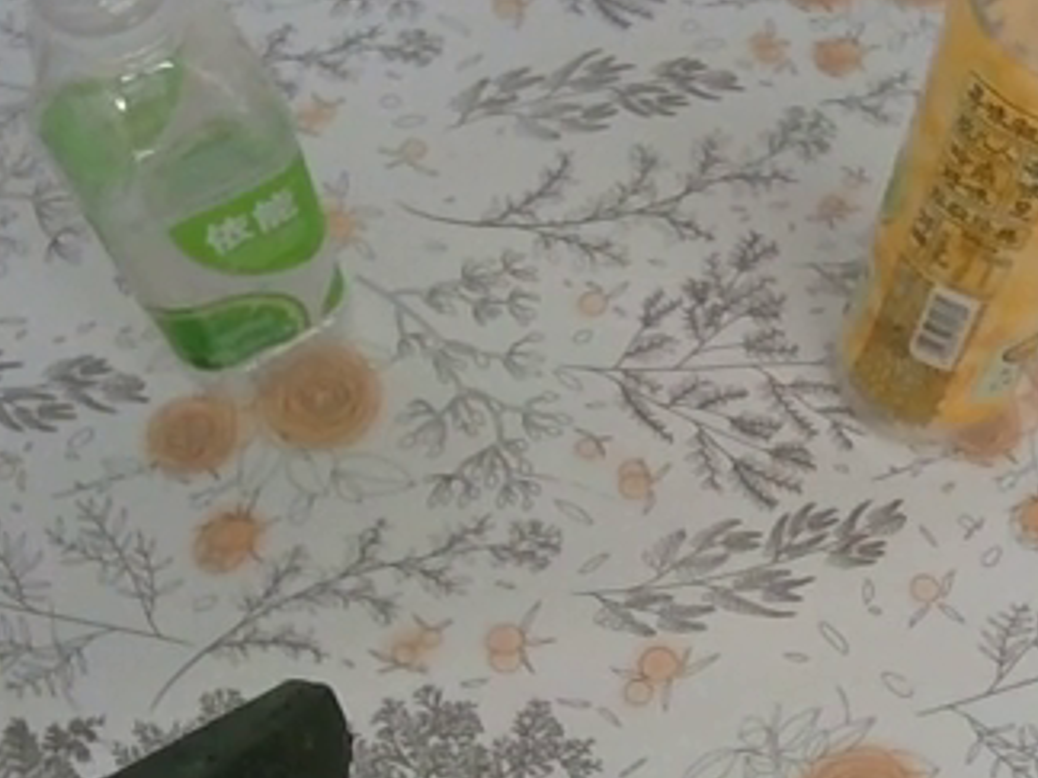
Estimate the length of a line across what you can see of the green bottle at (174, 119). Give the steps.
Physical size: about 5.8 cm
Endpoints: (67, 182), (264, 68)
Size in pixels = sqrt((264 - 67)^2 + (182 - 68)^2) = 228 px
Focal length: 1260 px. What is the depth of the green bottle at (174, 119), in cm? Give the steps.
Distance = focal length * physical size / size in pixels = 1260 * 5.8 / 228 = 32.1 cm
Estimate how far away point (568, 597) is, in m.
0.396
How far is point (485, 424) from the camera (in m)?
0.414
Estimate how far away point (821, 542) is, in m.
0.410
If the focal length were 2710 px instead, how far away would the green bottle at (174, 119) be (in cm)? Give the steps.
Distance = focal length * physical size / size in pixels = 2710 * 5.8 / 228 = 68.9 cm
